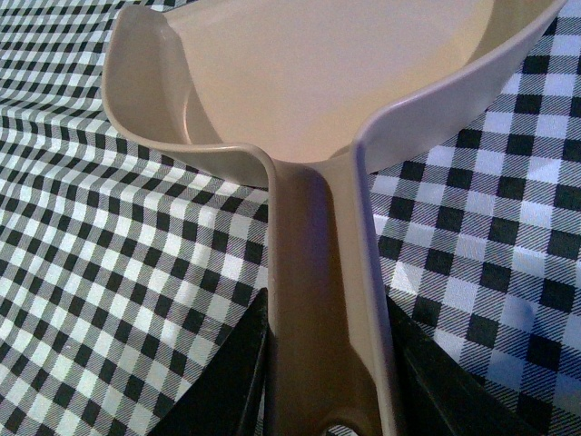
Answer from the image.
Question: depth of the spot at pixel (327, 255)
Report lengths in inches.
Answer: 4.0 in.

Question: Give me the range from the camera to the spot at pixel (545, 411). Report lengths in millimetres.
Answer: 121 mm.

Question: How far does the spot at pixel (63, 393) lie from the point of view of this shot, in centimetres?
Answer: 19.2 cm.

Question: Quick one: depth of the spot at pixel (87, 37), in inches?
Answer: 12.2 in.

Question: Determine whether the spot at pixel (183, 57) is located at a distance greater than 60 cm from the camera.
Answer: No.

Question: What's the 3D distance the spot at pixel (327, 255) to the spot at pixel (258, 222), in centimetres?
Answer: 8.3 cm.

